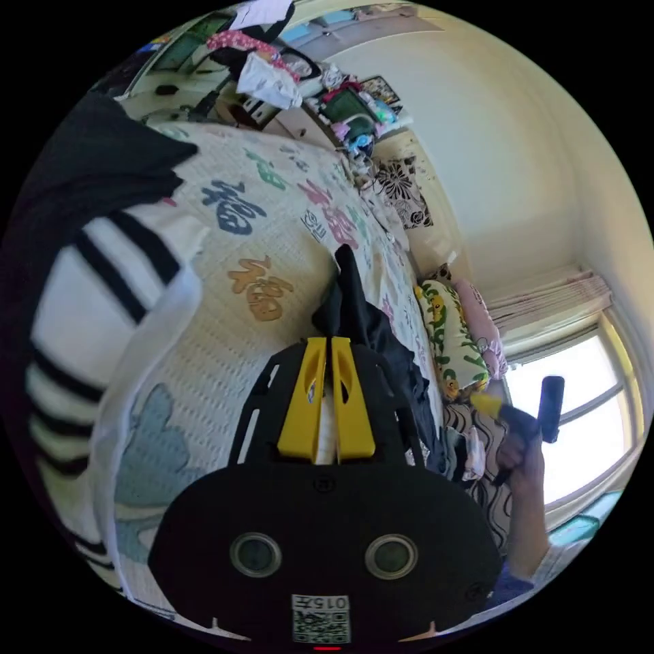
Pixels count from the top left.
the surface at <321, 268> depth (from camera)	306 millimeters.
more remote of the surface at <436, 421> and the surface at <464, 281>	The surface at <464, 281>.
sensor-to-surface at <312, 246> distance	302 millimeters.
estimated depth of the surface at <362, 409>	76 millimeters.
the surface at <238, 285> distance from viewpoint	171 millimeters.
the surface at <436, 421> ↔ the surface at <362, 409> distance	1047 millimeters.
